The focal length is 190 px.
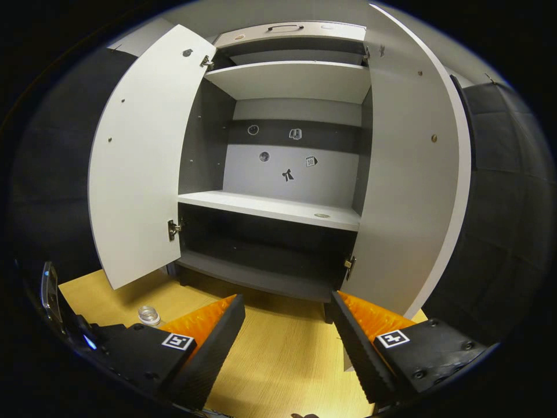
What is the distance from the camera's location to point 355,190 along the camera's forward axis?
568 millimetres

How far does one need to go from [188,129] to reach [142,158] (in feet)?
0.596

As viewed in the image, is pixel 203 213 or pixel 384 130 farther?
pixel 203 213

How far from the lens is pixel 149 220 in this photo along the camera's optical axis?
0.381m

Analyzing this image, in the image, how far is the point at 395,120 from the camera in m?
0.198

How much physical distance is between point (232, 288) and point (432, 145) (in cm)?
72.3

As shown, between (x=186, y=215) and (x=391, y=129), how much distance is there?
580mm

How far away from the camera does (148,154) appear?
33.5 centimetres

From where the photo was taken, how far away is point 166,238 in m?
0.448

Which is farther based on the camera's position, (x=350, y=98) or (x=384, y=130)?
(x=350, y=98)

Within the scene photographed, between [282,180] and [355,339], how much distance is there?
606 millimetres

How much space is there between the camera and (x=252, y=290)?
23.66 inches

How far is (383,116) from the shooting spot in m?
0.251

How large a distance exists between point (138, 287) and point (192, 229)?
0.378 m

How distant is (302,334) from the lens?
403mm

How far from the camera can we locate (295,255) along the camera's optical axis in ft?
2.167

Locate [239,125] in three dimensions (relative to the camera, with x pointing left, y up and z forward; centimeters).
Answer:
(15.4, 36.9, 64.8)

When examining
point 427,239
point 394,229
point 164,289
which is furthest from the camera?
point 164,289

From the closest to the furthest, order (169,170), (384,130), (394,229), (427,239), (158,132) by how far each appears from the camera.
(427,239) → (394,229) → (384,130) → (158,132) → (169,170)

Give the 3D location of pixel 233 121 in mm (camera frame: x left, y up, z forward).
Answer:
(181, 395, 651)

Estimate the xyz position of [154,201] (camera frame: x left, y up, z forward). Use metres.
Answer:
(0.309, 0.024, 0.389)

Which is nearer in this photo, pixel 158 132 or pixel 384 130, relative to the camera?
pixel 384 130

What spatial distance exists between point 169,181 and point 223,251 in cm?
33.6
